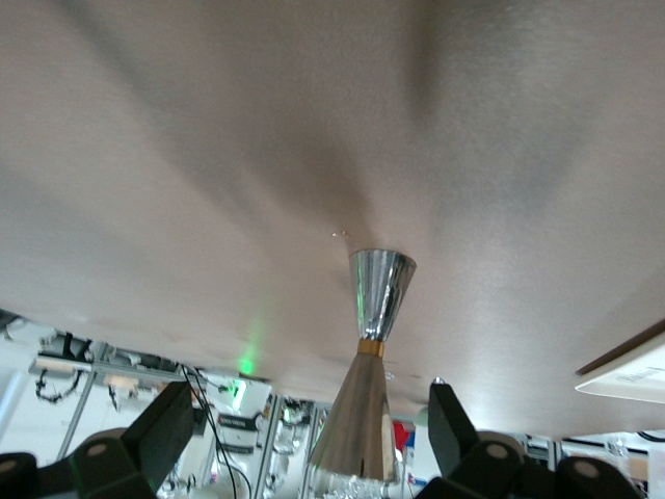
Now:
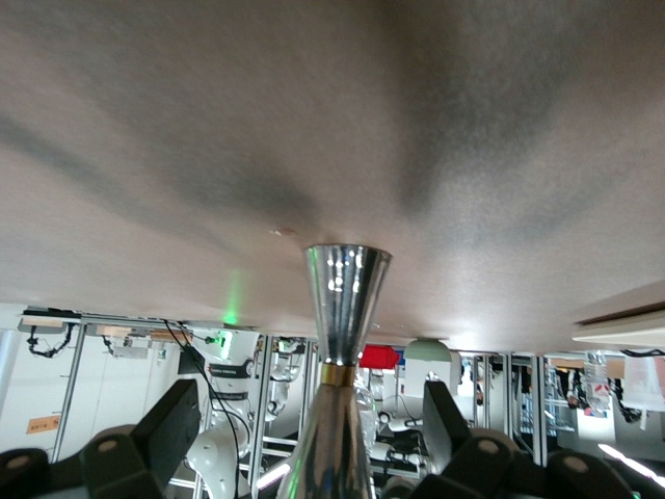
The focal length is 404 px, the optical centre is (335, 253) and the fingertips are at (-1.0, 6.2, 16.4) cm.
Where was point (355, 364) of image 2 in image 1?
[385, 341]
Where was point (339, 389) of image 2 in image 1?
[373, 358]
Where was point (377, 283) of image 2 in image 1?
[405, 284]
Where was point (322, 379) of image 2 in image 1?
[359, 350]
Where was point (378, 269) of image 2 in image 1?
[407, 272]
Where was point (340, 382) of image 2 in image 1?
[373, 352]
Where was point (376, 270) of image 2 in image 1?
[405, 273]
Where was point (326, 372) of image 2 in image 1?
[362, 344]
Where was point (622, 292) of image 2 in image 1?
[615, 308]
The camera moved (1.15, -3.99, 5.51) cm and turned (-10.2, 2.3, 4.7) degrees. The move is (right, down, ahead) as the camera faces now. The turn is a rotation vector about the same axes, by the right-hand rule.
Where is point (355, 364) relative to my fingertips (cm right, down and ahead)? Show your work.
Same point in image 1: (385, 341)
Lens distortion: small
With the camera's turn undone = (385, 341) rotated by (10.2, -2.3, -4.7) degrees = (372, 264)
Shift in y = 264 - 364 = -100 px
Pixels from centre = 264 - 253 = 11 px
Depth = (focal length * move down - pixels from centre * move ahead) / shift = (404 * (-3.99) - 11 * 5.51) / (-100) = (-1611.96 - 60.61) / (-100) = -1672.57 / (-100) = 16.7 cm
Right of the camera = (x - centre x) * depth / focal length = (355 - 335) * 16.7 / 404 = 0.8 cm
Down from the camera = (y - centre y) * depth / focal length = (364 - 253) * 16.7 / 404 = 4.6 cm
Offset = (right, down, depth) - fingertips = (0.8, 4.6, 16.7) - (-1.0, 6.2, 16.4) = (1.8, -1.6, 0.3) cm
If I closed now, would that point be between the fingertips? maybe
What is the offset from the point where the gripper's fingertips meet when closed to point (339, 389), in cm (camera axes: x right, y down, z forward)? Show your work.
Same point in image 1: (373, 358)
Lens distortion: small
With the camera's turn undone = (373, 358) rotated by (10.2, -2.3, -4.7) degrees = (361, 281)
Shift in y = 281 - 389 = -108 px
Pixels from centre = 281 - 253 = 28 px
Depth = (focal length * move down - pixels from centre * move ahead) / shift = (404 * (-3.99) - 28 * 5.51) / (-108) = (-1611.96 - 154.28) / (-108) = -1766.24 / (-108) = 16.4 cm
Right of the camera = (x - centre x) * depth / focal length = (339 - 335) * 16.4 / 404 = 0.2 cm
Down from the camera = (y - centre y) * depth / focal length = (389 - 253) * 16.4 / 404 = 5.5 cm
Offset = (right, down, depth) - fingertips = (0.2, 5.5, 16.4) - (-1.0, 6.2, 16.4) = (1.2, -0.7, 0.0) cm
If I closed now, would that point be between the fingertips? yes
